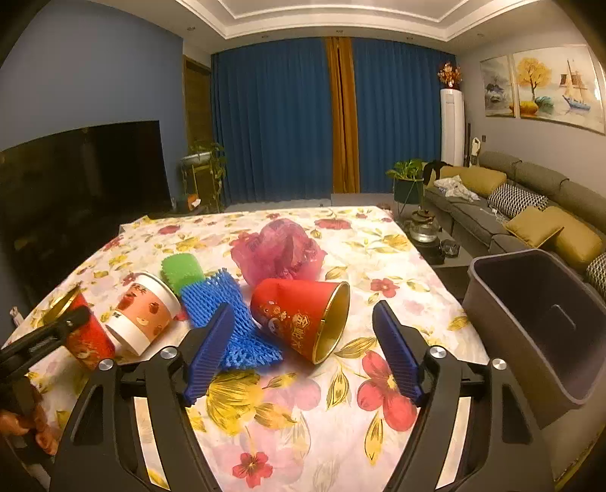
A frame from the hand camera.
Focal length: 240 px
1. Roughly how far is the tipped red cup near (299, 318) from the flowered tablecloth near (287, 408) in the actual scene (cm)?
8.1 cm
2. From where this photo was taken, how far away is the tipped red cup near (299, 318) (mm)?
196 mm
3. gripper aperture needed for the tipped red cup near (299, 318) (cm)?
9.1 cm
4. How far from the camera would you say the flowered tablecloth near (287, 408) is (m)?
0.159 m
